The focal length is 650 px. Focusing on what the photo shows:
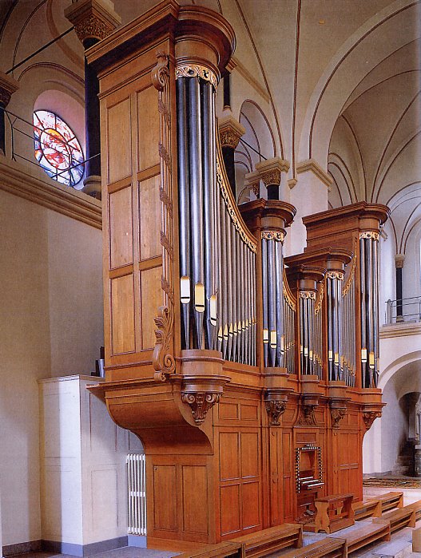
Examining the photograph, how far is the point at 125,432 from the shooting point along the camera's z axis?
7297mm

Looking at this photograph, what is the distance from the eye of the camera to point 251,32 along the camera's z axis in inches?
558

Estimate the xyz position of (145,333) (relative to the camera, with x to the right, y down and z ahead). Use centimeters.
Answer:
(-61, 52, 621)

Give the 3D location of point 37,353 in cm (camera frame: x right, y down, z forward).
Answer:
(-195, 84, 740)

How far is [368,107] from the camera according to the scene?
59.6ft

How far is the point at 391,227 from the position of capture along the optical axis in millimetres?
22547

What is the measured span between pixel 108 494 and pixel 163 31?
4779mm

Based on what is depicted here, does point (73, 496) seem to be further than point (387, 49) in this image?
No

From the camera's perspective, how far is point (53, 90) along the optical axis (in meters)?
14.0

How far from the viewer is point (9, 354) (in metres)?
7.04

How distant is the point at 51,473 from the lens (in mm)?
7000

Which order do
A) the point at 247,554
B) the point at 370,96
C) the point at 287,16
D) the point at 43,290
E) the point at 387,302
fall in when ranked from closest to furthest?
the point at 247,554 < the point at 43,290 < the point at 287,16 < the point at 370,96 < the point at 387,302

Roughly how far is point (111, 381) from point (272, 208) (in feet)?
9.35

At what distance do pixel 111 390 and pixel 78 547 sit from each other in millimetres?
1634

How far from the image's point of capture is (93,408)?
691 centimetres

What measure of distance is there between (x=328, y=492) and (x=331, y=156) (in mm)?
11514

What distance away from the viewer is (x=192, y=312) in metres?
6.07

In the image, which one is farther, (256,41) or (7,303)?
(256,41)

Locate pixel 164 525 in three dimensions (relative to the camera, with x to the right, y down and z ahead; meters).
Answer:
(-0.47, 2.51, 6.64)

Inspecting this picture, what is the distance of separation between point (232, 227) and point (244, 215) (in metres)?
0.85

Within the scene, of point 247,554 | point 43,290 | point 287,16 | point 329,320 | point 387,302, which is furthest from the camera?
point 387,302

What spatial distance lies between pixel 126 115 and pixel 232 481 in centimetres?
392

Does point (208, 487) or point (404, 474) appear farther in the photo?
point (404, 474)
